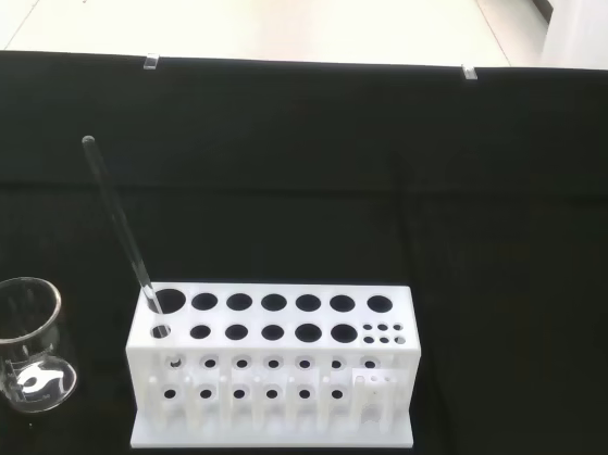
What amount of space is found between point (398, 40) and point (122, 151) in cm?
216.9

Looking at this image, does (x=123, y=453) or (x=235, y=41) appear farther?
(x=235, y=41)

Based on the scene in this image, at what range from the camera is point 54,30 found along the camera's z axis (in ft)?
8.844

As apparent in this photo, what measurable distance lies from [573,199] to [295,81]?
0.436 meters

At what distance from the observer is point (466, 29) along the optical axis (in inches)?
114.69

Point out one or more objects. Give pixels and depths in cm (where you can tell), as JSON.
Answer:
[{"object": "clear beaker", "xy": [23, 346]}, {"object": "white test tube rack", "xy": [271, 362], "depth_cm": 52.8}, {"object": "glass rod", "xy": [119, 220]}]

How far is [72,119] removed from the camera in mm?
898

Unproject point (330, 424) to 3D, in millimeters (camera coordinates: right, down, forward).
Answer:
(22, 165, 558)

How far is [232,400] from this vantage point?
0.551 metres

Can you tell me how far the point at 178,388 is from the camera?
1.906 ft

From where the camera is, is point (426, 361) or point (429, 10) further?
point (429, 10)

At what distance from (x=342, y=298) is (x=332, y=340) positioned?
0.151 feet

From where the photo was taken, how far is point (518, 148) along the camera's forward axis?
89.3 centimetres

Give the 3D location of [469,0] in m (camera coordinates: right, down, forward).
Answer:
(0.781, -1.077, 3.139)

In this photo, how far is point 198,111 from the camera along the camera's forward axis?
93.0cm

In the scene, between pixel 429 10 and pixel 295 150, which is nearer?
pixel 295 150

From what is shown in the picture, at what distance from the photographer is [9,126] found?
88.1 centimetres

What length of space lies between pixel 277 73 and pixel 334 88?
0.095 metres
